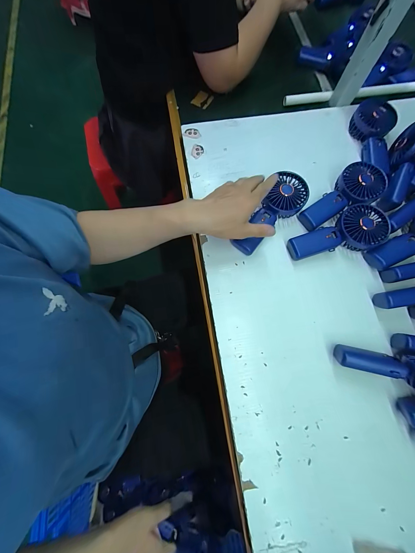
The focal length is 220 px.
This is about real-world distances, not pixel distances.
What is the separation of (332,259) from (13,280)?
0.490 meters

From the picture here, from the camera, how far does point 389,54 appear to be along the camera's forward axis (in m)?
0.614

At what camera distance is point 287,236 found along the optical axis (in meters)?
0.443

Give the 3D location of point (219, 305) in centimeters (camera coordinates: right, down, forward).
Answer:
(2.2, 5.2, 40.3)

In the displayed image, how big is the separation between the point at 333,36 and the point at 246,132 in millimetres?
472

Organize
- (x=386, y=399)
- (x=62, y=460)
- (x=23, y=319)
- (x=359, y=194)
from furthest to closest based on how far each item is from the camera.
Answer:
1. (x=359, y=194)
2. (x=386, y=399)
3. (x=62, y=460)
4. (x=23, y=319)

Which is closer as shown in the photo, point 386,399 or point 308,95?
point 386,399

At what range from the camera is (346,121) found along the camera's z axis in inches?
20.79

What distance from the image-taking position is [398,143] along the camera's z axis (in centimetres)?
47.1

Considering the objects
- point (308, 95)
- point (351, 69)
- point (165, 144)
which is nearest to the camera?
point (351, 69)

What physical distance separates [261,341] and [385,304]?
0.227 metres

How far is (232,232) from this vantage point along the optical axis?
1.168ft

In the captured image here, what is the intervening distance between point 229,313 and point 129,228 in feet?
0.723

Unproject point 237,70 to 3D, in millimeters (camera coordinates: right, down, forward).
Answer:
(74, -520, 558)

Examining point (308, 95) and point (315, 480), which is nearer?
point (315, 480)

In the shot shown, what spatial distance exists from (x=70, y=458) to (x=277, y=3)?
1.004 meters

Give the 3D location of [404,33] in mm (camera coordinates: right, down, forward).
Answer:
(654, -808, 737)

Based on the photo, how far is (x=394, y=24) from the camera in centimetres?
41.2

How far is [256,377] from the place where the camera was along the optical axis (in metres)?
0.372

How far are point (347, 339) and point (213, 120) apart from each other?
1.818 ft

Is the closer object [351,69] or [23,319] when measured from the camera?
[23,319]

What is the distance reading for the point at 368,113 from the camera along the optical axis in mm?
502

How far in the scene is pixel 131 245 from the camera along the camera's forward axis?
1.192ft
